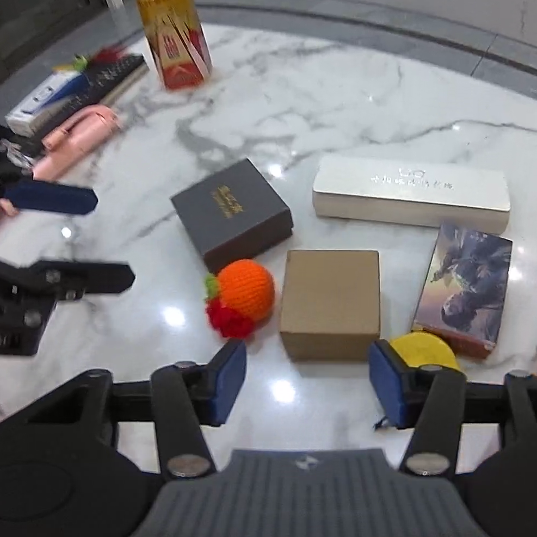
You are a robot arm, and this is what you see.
[INFO] pixel of the white marbled tabletop: (371,102)
[INFO] picture-printed flat box pixel: (466,287)
[INFO] breadth of the plain brown cardboard box at (331,303) (centimeters): 5.7
[INFO] pixel of the long white rectangular box: (412,200)
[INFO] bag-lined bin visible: No.
